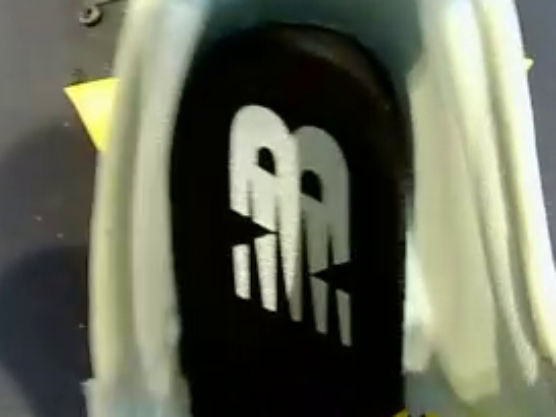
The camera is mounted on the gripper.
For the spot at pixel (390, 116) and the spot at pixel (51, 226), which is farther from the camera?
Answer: The spot at pixel (51, 226)
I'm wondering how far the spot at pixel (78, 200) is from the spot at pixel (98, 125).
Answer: Approximately 57 millimeters
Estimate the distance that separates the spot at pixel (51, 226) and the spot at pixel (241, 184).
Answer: Approximately 88 millimeters
